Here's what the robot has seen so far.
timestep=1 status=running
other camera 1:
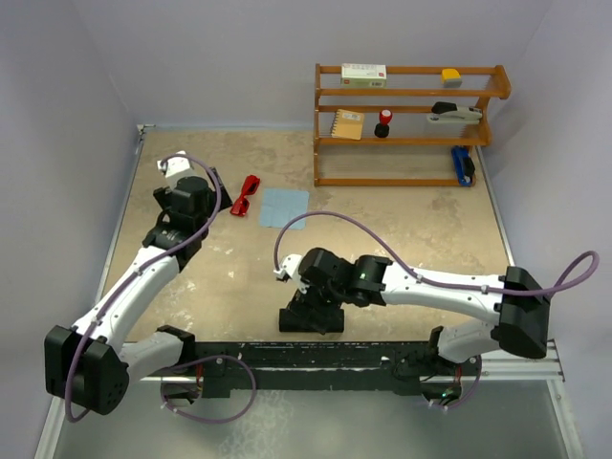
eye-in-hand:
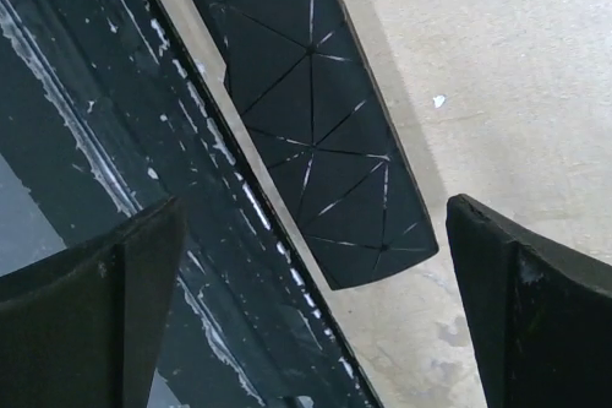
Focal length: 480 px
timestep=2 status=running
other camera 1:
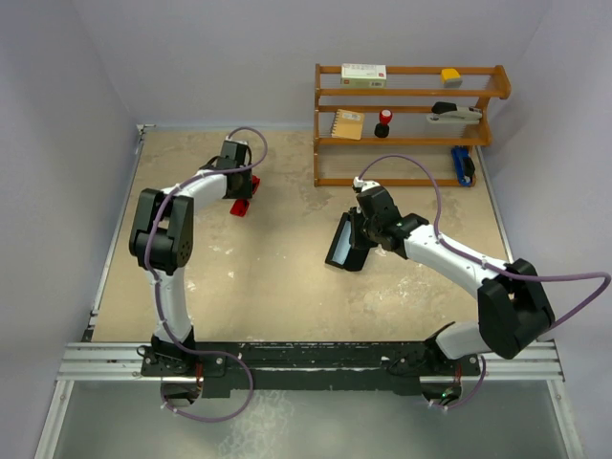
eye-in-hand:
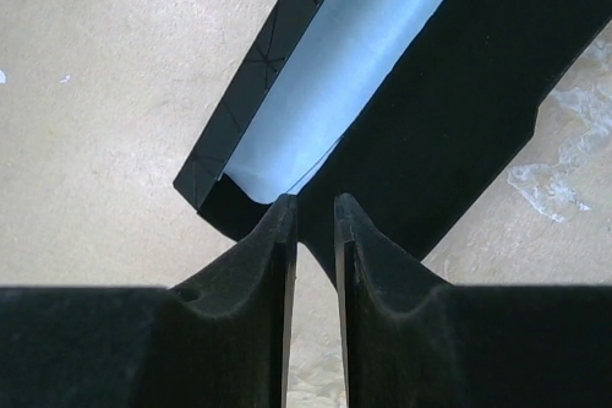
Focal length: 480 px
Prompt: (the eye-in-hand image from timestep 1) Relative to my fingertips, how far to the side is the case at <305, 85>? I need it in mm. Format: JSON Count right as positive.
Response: {"right_mm": -4}

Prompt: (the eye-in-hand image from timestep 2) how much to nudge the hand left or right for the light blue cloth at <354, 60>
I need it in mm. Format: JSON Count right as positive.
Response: {"right_mm": 17}

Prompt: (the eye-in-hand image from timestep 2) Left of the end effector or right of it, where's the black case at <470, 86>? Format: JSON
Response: {"value": "right"}

